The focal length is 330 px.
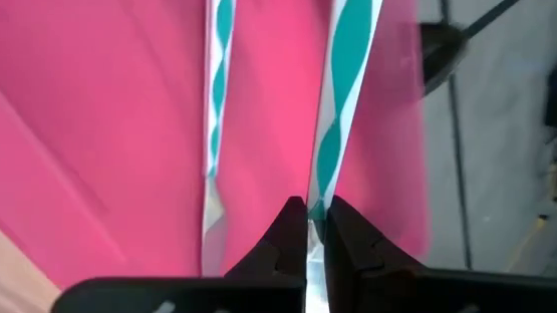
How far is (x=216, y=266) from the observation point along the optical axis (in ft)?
0.70

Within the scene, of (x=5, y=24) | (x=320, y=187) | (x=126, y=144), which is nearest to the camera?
(x=320, y=187)

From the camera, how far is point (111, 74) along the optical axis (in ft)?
0.49

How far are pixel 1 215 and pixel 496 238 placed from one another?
10.596 feet

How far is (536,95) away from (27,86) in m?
2.95

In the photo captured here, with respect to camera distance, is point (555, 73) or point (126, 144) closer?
point (126, 144)

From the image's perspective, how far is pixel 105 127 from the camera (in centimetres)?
15.5

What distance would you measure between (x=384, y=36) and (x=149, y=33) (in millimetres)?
117

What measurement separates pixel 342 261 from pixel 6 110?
5.83 inches

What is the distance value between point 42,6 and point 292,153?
151 mm

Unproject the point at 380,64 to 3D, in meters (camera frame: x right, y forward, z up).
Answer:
(0.056, 0.179, 0.051)

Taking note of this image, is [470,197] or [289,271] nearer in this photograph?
[289,271]

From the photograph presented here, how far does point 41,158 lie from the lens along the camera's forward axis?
145 millimetres

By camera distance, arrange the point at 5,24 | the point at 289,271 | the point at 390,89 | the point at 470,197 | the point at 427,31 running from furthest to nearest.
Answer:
the point at 470,197
the point at 427,31
the point at 390,89
the point at 5,24
the point at 289,271

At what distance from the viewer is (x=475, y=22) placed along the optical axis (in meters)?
1.66

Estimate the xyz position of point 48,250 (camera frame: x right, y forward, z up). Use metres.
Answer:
(-0.113, 0.158, -0.046)

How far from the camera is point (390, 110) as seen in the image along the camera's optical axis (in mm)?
193

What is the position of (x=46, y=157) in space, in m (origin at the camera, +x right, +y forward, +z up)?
(-0.105, 0.146, 0.000)

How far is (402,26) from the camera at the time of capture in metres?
0.16

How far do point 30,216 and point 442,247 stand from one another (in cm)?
244.4

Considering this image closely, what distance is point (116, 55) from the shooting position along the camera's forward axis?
14.9cm

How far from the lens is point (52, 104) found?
141 millimetres

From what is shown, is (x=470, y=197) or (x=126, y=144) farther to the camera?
(x=470, y=197)
